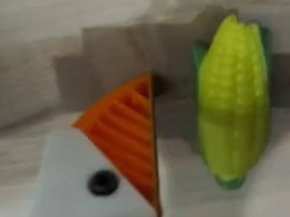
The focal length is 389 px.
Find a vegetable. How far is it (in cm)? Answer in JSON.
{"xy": [233, 104], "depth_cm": 18.3}
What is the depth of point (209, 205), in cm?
23.2
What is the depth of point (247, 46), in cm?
17.8
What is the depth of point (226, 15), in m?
0.18
